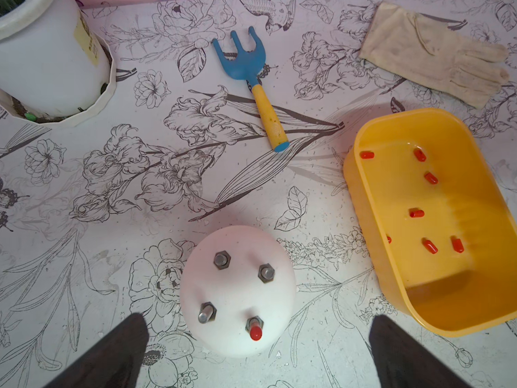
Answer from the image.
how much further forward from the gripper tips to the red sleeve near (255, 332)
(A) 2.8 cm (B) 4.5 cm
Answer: B
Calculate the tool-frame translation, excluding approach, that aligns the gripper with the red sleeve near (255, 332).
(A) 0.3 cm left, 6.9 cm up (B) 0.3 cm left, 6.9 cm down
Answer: B
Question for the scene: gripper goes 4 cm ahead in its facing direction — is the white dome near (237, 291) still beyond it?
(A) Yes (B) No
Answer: A
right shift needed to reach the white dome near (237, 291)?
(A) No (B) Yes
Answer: A
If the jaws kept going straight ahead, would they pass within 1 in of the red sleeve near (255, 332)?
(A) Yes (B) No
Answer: B
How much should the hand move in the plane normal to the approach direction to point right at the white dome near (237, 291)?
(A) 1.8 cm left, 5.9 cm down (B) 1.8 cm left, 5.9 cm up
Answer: A
